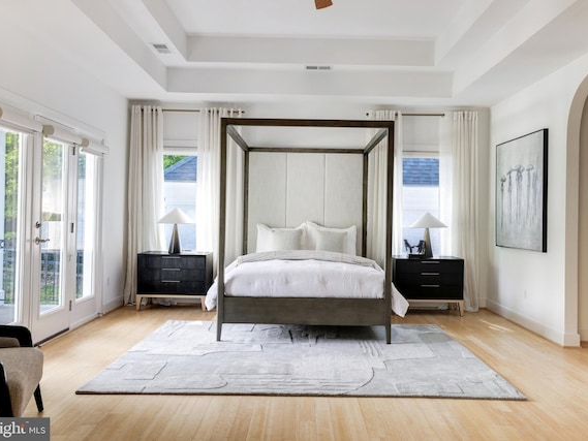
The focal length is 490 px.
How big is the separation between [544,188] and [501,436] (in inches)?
116

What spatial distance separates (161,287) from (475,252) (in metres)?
3.85

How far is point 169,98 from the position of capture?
6.09m

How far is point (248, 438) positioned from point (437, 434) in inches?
38.1

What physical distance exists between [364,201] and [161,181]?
8.34 feet

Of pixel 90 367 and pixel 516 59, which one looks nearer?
pixel 90 367

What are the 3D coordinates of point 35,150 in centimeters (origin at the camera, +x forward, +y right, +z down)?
(413, -212, -58)

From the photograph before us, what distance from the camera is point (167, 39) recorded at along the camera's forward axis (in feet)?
15.4

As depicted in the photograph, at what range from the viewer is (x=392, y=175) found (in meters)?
4.15

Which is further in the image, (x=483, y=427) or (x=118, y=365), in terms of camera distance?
(x=118, y=365)

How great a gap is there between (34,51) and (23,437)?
10.1 ft

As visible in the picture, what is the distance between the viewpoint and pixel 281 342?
436 cm

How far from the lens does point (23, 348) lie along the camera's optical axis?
2.64 metres

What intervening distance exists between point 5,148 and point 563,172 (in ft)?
15.3

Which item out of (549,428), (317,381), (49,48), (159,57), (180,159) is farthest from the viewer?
(180,159)

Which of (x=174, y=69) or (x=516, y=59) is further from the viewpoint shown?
(x=174, y=69)

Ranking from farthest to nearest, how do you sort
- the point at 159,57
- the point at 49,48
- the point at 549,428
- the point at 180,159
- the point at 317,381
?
the point at 180,159
the point at 159,57
the point at 49,48
the point at 317,381
the point at 549,428

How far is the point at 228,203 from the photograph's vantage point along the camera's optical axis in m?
6.25

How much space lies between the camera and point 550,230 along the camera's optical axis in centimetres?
465

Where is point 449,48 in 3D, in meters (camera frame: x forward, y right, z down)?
(4.78, 1.51, -1.68)

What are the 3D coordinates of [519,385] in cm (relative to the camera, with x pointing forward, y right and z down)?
(329, 152, 111)

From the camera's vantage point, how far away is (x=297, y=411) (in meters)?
2.82

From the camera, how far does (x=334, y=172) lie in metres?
6.26
